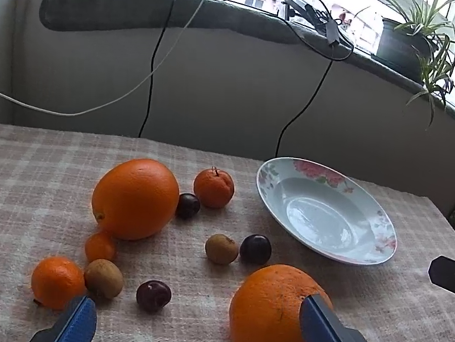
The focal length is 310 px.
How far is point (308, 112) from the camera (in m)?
0.527
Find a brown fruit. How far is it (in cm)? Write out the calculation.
Location: (104, 279)
Edge pixels: (96, 294), (112, 262)
Apparent size = √((112 - 96)² + (294 - 262)²) = 36 px
Actual size ≈ 2.4 cm
Distance = focal length × actual size / apparent size = 310 × 2.4 / 36 = 20.7 cm
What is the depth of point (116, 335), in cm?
18.8
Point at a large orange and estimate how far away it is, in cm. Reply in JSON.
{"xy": [264, 309], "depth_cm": 17.3}
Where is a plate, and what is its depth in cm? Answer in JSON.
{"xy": [318, 204], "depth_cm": 36.6}
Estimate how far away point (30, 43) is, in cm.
40.8
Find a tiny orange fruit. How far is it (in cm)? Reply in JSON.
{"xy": [56, 279], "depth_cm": 18.0}
